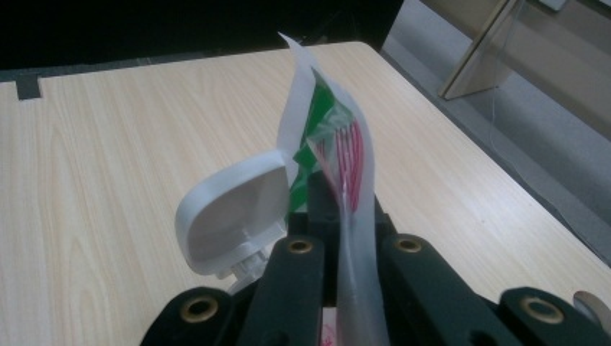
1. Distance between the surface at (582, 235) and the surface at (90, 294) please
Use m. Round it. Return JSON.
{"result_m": 1.84}
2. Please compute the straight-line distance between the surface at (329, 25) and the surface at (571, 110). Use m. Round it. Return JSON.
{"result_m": 1.14}
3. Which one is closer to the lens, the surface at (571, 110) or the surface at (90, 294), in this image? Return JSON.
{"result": "surface at (90, 294)"}
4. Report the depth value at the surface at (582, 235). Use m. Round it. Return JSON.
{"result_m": 1.40}
